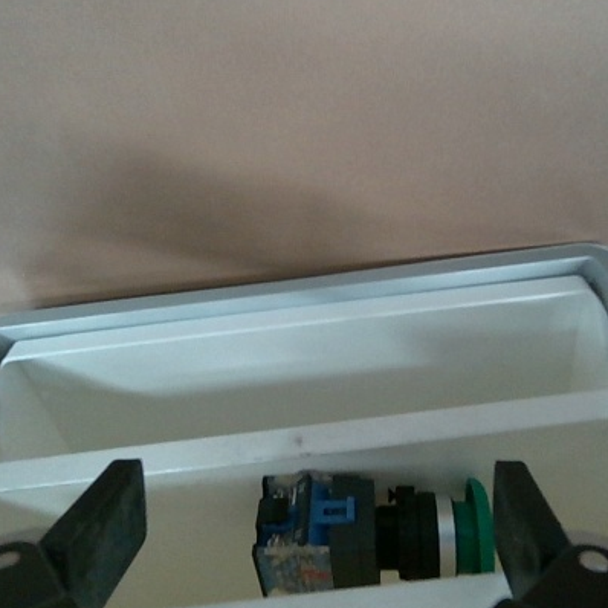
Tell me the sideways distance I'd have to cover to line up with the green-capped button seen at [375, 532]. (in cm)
Roughly 1.6 cm to the right.
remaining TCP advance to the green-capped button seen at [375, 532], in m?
That'd be 0.025 m.
